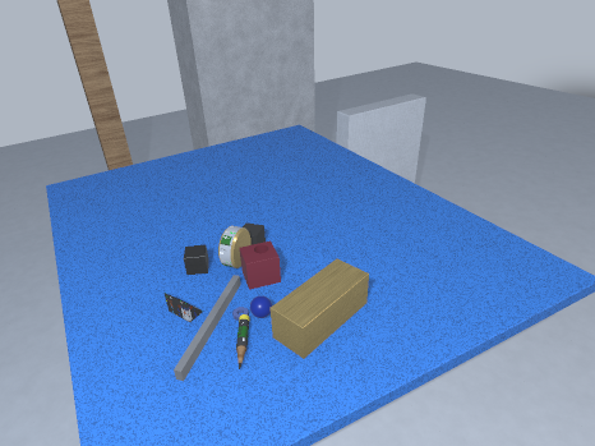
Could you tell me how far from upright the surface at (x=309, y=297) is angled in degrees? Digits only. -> 90
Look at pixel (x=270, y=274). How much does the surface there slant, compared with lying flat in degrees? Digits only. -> 90
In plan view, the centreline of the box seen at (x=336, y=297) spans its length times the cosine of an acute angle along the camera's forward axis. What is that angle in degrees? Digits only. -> 43
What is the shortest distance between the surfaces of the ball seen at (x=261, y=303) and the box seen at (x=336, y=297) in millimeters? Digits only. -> 34
